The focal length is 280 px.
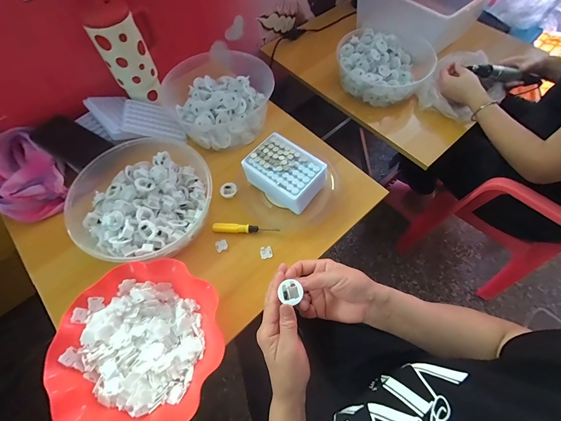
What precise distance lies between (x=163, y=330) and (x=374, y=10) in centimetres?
92.0

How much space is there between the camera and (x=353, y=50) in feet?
2.313

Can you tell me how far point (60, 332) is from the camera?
1.255 feet

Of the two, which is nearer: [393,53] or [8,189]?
[8,189]

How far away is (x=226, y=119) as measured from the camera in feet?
1.968

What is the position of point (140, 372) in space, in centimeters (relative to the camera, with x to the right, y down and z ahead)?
(-19.1, 22.1, 37.7)

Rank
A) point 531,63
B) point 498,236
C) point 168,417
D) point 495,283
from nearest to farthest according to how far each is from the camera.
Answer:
point 168,417
point 531,63
point 498,236
point 495,283

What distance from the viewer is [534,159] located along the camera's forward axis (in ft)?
1.848

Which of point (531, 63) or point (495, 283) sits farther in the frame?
point (495, 283)

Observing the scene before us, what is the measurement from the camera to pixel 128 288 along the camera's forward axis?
16.86 inches

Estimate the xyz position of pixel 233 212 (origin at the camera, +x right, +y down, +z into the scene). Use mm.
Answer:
(-92, 4, 542)

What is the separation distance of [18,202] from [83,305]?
0.859 ft

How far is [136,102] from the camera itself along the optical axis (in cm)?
61.0

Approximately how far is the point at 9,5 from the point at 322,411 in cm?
91.2

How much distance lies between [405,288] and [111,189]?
3.238 feet

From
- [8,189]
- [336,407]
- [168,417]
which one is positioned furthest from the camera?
[8,189]

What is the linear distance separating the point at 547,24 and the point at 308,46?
2.962 ft

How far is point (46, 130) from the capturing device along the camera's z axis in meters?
0.570

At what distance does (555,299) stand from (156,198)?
4.511 ft

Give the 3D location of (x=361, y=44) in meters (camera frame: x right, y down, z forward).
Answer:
(0.211, -0.431, 0.720)

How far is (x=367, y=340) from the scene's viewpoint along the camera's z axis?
1.609 feet

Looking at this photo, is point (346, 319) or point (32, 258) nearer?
point (346, 319)

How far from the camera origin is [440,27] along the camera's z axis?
65.6cm
